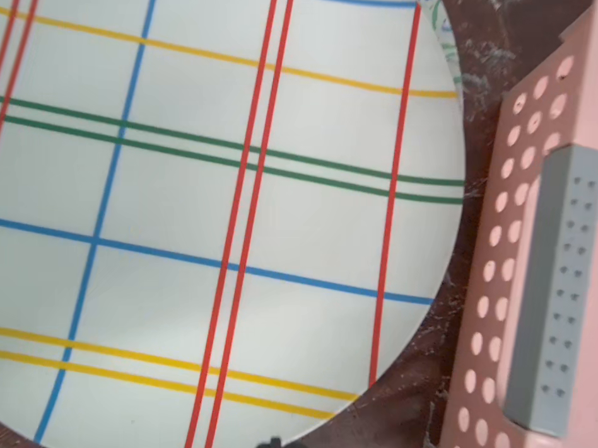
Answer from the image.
<question>How far apart are point 458,68 and point 532,165 in real space, point to point in inches?</question>
<answer>2.5 inches</answer>
<question>Point 265,1 or point 532,165, which one's closer?</question>
<answer>Point 532,165</answer>
<question>In this picture, how far from the camera is point 58,58 in inches?</question>
<answer>7.6 inches</answer>
<question>Can you tell how far point 458,68 is from the camera in inches?</question>
<answer>8.2 inches</answer>
